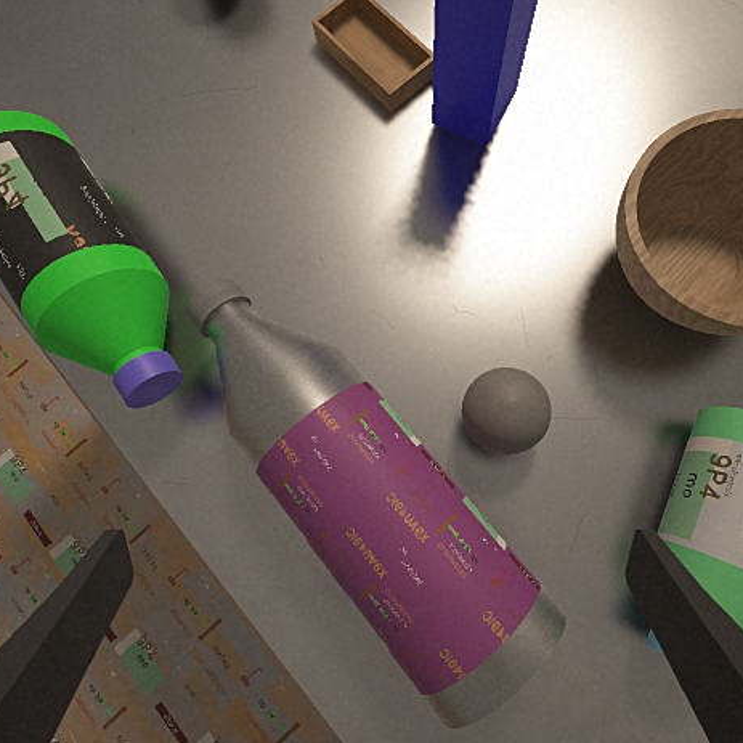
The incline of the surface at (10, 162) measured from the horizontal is 16 degrees.
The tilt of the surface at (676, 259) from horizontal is 0 degrees.
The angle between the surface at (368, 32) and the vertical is 90 degrees.
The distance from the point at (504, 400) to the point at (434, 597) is 9.1 cm.
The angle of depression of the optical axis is 76 degrees.
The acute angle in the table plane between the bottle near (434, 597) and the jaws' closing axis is 50 degrees.
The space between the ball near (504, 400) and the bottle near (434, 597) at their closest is 2.2 cm.
